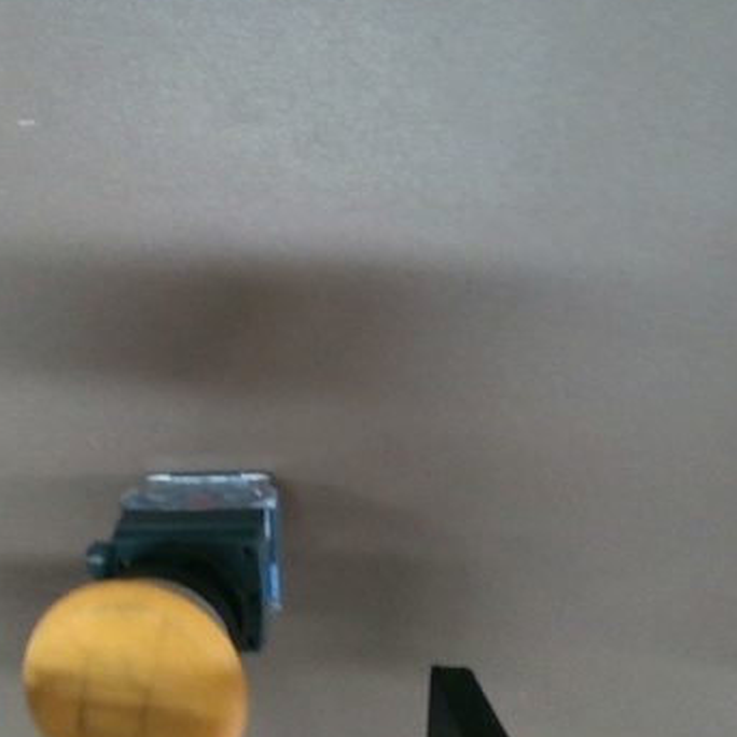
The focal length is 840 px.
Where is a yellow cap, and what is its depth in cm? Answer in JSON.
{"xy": [134, 677], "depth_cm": 13.6}
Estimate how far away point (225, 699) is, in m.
0.136
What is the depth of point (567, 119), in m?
0.188
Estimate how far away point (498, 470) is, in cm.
20.7
